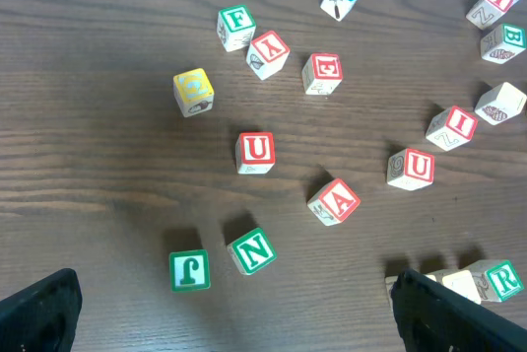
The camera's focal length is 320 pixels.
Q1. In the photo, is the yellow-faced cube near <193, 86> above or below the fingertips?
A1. above

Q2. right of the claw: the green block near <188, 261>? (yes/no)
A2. no

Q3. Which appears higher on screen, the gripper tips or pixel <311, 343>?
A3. the gripper tips

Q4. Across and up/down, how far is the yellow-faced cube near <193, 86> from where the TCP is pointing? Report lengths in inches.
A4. 1.5 in to the left / 0.6 in up

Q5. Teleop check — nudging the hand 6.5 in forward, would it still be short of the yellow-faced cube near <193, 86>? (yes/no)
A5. yes

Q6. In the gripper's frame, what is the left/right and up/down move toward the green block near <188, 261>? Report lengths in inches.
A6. 1.4 in to the left / 3.9 in down

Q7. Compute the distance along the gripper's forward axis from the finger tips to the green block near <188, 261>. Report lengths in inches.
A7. 5.0 in

